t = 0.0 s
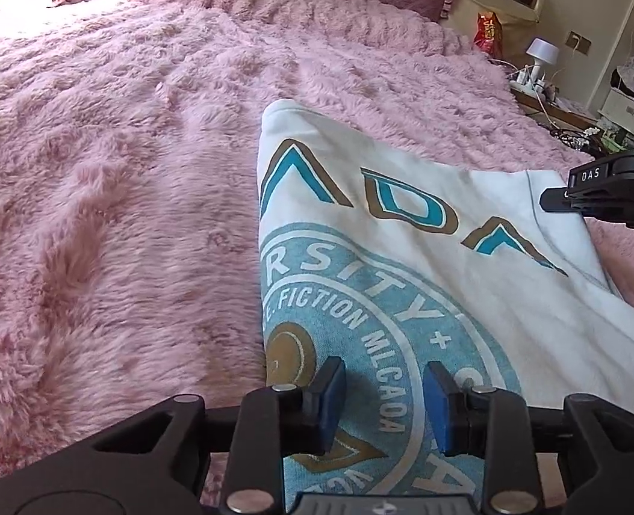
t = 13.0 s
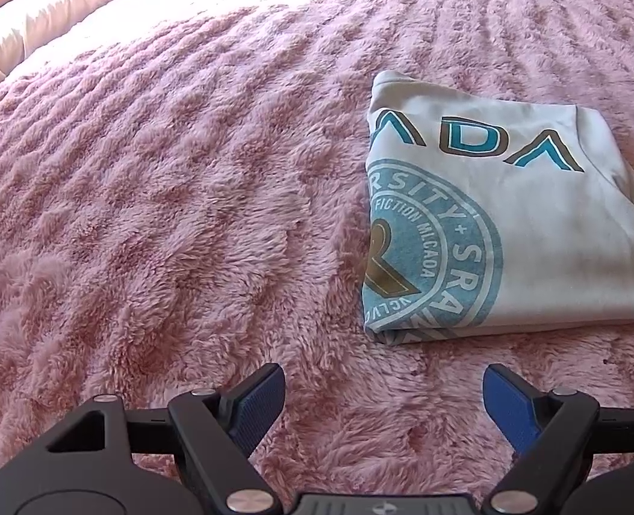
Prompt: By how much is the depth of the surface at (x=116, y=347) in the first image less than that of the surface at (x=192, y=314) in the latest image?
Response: 157 mm

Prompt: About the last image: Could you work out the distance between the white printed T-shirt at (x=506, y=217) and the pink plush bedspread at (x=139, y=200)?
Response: about 344 mm

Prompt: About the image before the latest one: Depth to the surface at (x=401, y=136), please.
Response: about 495 mm

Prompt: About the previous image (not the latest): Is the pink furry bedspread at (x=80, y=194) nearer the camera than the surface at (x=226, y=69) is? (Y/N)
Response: Y

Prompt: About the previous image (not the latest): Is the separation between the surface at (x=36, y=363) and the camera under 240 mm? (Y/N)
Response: Y

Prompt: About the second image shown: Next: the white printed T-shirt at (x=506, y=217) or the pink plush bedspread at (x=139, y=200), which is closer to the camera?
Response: the white printed T-shirt

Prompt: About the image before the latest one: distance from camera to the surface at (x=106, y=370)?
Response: about 163 mm

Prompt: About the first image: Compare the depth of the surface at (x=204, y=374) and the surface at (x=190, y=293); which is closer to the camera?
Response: the surface at (x=204, y=374)

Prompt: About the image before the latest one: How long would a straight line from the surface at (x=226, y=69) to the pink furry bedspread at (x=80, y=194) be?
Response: about 412 mm

